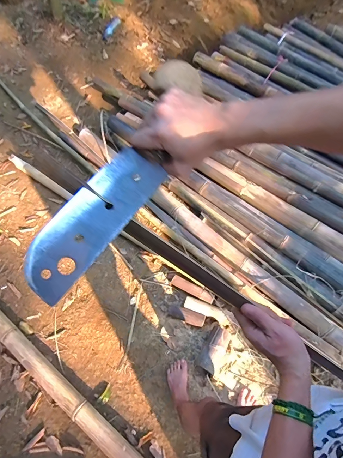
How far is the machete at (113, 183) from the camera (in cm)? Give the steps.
Opposite edges: (197, 74), (36, 295)
Actual span ≈ 34.4 cm
Apparent span = sqrt((197 - 36)^2 + (295 - 74)^2) = 273 px
Focal length ≈ 280 px
Depth = focal length * actual span / apparent span = 280 * 34.4 / 273 = 35.3 cm
